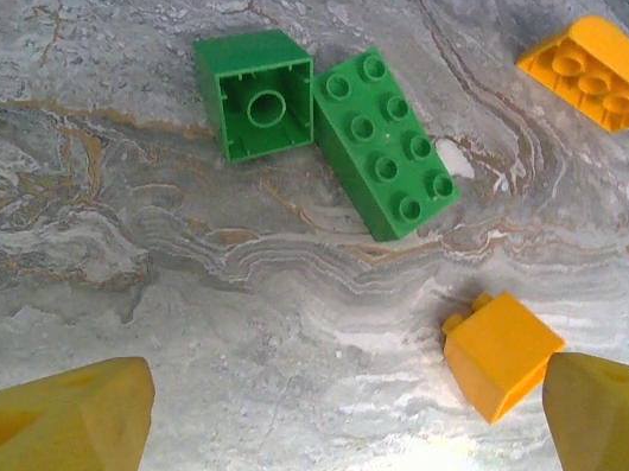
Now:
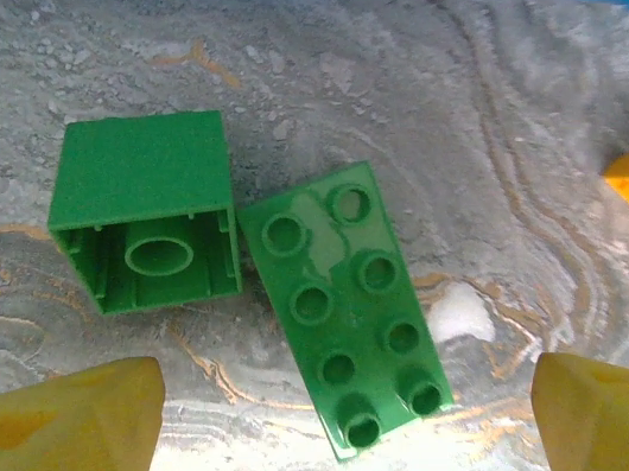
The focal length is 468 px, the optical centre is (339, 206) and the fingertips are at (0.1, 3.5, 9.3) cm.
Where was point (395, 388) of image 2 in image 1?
[423, 184]
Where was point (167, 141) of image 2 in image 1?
[259, 39]
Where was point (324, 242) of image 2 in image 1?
[362, 91]
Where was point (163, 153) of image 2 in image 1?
[260, 43]
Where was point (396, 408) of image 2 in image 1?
[427, 198]
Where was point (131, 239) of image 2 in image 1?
[250, 94]
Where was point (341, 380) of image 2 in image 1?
[390, 175]
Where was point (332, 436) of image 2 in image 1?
[391, 217]
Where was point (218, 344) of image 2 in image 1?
[298, 192]
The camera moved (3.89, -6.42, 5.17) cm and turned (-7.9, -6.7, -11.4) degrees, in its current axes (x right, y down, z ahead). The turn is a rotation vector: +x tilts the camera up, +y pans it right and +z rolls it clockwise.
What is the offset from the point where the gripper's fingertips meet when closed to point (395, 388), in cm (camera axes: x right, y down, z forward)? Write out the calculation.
Same point in image 1: (423, 184)
Lens distortion: small
Without the rotation = (423, 184) rotated by (7.9, 6.7, 11.4) degrees = (492, 141)
Parallax in y = 141 - 388 = -247 px
Pixels from centre = 141 - 206 = -65 px
Depth = (focal length * move down - pixels from centre * move ahead) / parallax = (468 * (-6.42) - (-65) * 5.17) / (-247) = (-3004.56 - (-336.05)) / (-247) = -2668.51 / (-247) = 10.8 cm
Right of the camera = (x - centre x) * depth / focal length = (395 - 339) * 10.8 / 468 = 1.3 cm
Down from the camera = (y - centre y) * depth / focal length = (388 - 206) * 10.8 / 468 = 4.2 cm
Offset = (right, down, depth) - fingertips = (1.3, 4.2, 10.8) - (0.1, 3.5, 9.3) = (1.2, 0.7, 1.5) cm
Between the fingers? maybe
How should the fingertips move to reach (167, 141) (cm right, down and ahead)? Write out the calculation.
Same point in image 1: (259, 39)
Lens distortion: small
Without the rotation = (259, 39) rotated by (7.9, 6.7, 11.4) degrees = (354, -44)
Parallax in x = 354 - 167 = 187 px
Pixels from centre = 354 - 339 = 15 px
Depth = (focal length * move right - pixels from centre * move ahead) / parallax = (468 * 3.89 - 15 * 5.17) / 187 = (1820.52 - 77.55) / 187 = 1742.97 / 187 = 9.3 cm
Right of the camera = (x - centre x) * depth / focal length = (167 - 339) * 9.3 / 468 = -3.4 cm
Down from the camera = (y - centre y) * depth / focal length = (141 - 206) * 9.3 / 468 = -1.3 cm
Offset = (right, down, depth) - fingertips = (-3.4, -1.3, 9.3) - (0.1, 3.5, 9.3) = (-3.5, -4.8, 0.0) cm
Between the fingers? no
